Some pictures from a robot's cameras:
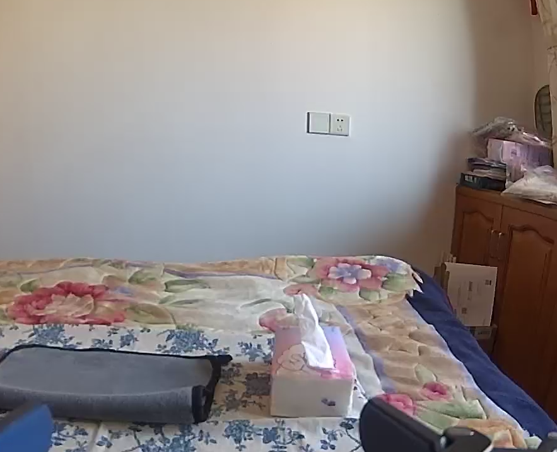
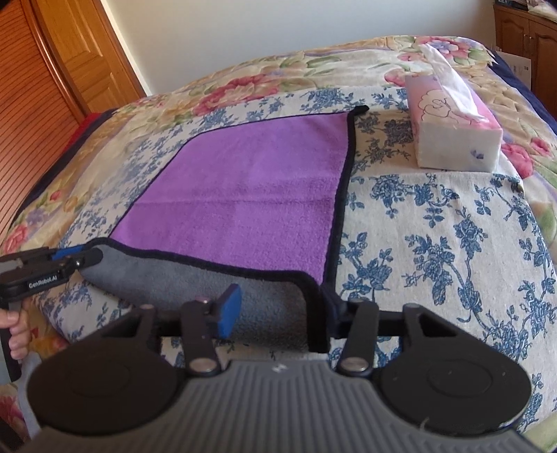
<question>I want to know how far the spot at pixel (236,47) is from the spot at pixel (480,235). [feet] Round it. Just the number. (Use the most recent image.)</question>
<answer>6</answer>
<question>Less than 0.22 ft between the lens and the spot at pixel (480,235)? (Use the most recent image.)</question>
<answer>No.</answer>
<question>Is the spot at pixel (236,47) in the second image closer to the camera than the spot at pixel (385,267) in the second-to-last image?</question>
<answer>No.</answer>
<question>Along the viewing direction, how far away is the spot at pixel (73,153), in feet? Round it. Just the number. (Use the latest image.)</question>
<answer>2</answer>
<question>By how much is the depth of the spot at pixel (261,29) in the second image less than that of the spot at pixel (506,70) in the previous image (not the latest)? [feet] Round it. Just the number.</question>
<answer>2</answer>
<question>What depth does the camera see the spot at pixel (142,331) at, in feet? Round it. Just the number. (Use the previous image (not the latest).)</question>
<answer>2</answer>
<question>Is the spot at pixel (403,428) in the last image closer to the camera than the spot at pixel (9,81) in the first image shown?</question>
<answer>Yes.</answer>
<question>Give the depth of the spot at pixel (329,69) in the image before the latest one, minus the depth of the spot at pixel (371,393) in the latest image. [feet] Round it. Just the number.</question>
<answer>6</answer>
